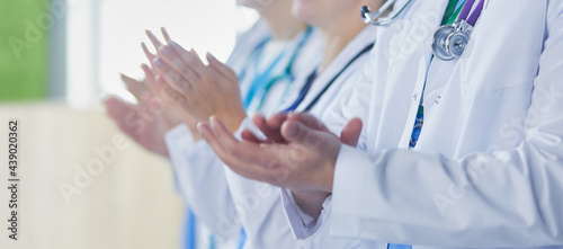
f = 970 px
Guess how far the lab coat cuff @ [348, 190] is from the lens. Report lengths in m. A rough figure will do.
~1.27 metres
